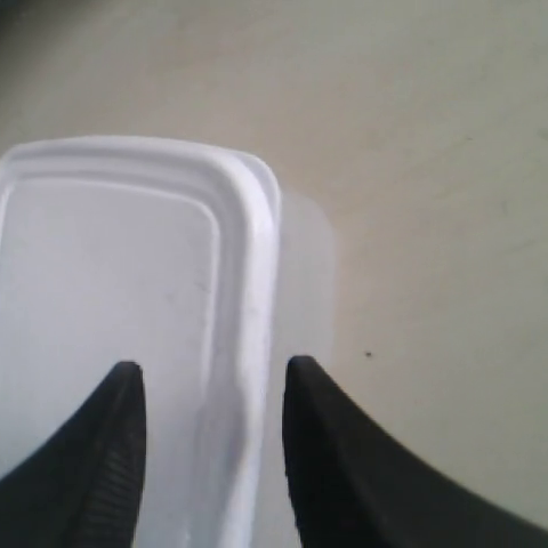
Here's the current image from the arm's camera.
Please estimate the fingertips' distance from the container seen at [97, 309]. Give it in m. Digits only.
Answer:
0.073
